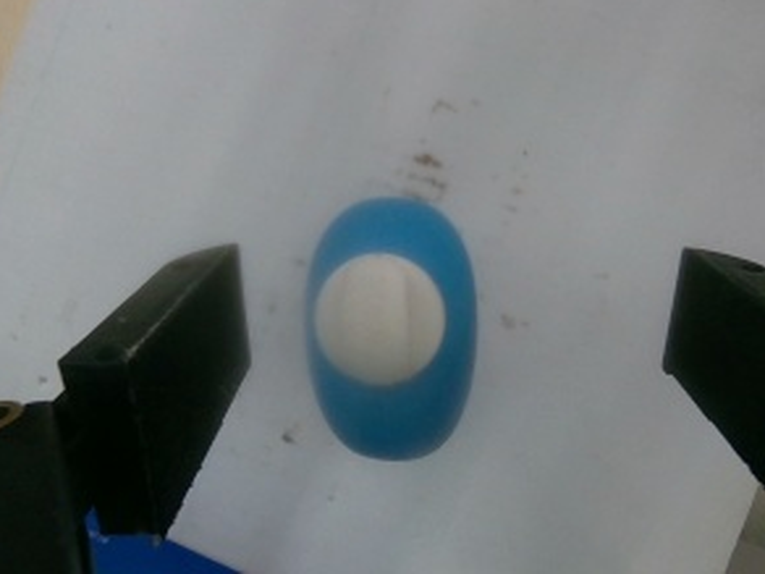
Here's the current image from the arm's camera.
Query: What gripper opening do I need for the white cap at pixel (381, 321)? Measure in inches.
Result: 1.3
